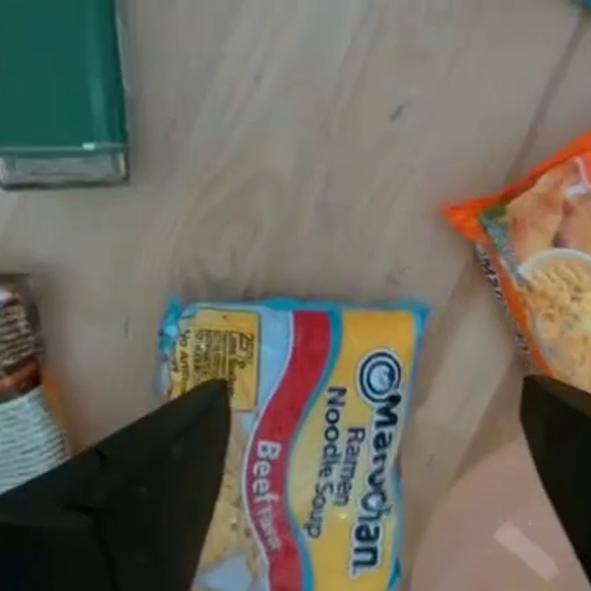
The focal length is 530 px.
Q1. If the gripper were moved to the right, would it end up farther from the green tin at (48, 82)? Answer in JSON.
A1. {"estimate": true}

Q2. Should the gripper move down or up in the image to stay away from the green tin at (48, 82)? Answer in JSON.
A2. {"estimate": "down"}

